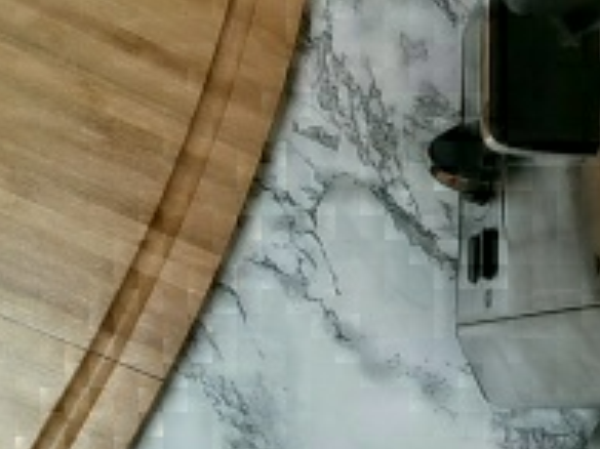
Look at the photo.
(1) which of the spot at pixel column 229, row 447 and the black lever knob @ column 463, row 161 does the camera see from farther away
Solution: The spot at pixel column 229, row 447.
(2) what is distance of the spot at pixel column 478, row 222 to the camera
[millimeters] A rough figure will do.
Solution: About 309 mm.
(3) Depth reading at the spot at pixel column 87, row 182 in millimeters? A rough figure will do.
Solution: About 329 mm.
